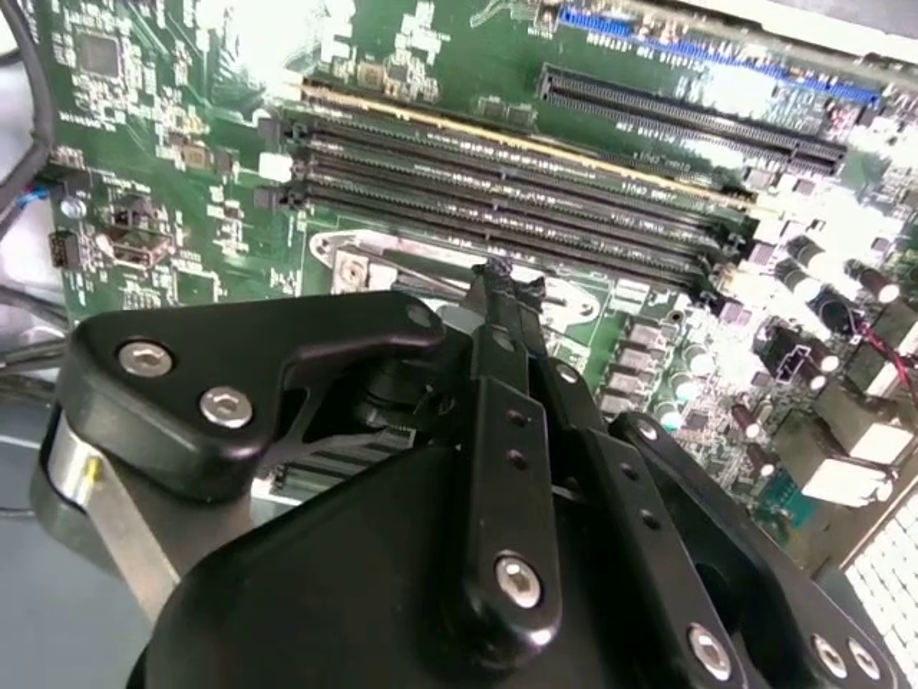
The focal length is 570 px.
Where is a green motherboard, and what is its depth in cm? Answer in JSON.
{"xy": [735, 144], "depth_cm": 16.3}
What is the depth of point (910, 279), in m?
0.187
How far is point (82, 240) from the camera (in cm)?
20.2
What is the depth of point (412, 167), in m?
0.178
